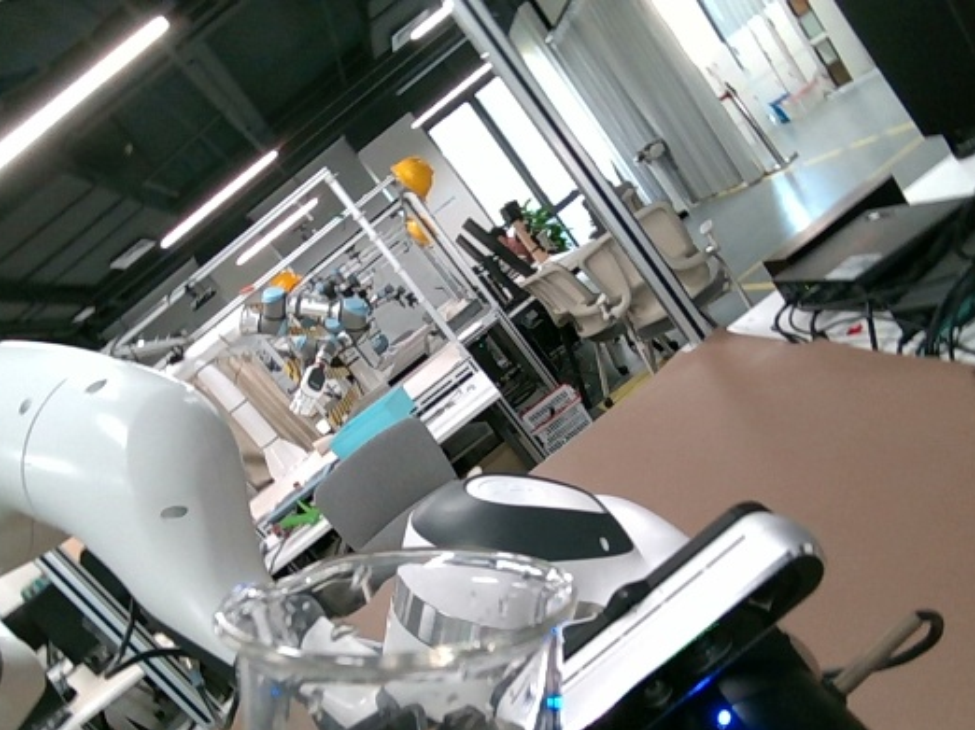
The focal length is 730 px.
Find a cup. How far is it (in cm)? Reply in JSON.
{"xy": [402, 671], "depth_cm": 9.0}
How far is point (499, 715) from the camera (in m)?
0.10
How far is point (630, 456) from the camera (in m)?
1.08
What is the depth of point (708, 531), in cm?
21.0
